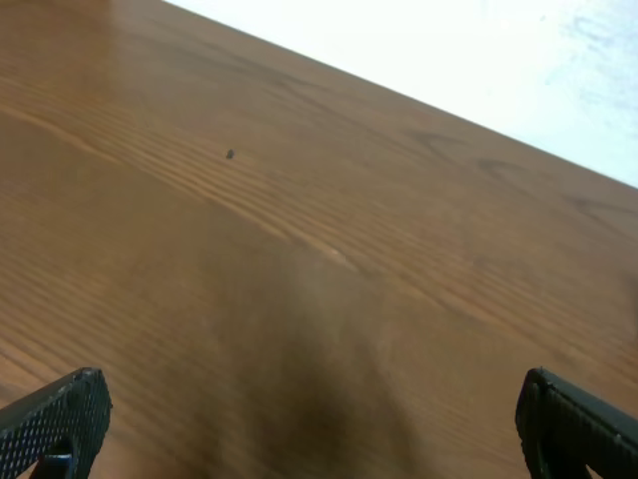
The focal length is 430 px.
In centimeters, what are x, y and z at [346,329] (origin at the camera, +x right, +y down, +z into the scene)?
(1.9, 6.2, 30.2)

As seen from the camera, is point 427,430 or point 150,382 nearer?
point 150,382

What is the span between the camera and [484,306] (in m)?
0.350

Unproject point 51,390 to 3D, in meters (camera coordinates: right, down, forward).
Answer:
(-0.050, 0.028, 0.078)

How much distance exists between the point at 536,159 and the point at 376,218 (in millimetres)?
292

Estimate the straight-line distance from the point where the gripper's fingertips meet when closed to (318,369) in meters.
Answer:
0.186

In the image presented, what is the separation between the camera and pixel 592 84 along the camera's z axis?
518 mm

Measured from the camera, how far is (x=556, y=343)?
342mm

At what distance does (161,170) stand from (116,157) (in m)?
0.040

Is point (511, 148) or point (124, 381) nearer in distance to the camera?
point (124, 381)

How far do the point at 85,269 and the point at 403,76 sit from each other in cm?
47.0

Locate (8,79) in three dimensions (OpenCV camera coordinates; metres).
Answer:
(-0.300, -0.155, 0.404)

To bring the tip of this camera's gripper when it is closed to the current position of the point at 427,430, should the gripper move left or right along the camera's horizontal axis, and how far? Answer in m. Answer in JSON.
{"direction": "right", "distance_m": 0.070}

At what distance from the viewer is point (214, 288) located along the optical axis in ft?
0.979

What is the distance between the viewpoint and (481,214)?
0.440 meters

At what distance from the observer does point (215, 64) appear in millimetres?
526

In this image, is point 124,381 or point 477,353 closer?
point 124,381

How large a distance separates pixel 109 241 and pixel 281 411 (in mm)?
170

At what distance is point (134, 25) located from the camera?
0.547 m

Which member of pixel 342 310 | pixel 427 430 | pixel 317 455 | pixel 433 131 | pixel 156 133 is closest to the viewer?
pixel 317 455

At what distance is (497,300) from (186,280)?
0.816ft

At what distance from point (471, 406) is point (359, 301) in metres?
0.102

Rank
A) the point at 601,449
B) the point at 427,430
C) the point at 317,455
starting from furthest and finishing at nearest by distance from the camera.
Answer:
the point at 427,430, the point at 317,455, the point at 601,449

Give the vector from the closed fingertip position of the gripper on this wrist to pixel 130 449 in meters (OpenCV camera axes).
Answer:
(-0.093, 0.073, 0.121)

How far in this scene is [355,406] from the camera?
0.264m

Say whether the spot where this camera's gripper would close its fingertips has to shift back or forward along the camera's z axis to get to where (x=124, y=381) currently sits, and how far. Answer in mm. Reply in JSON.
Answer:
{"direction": "forward", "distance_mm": 144}

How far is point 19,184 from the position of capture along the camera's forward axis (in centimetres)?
31.8
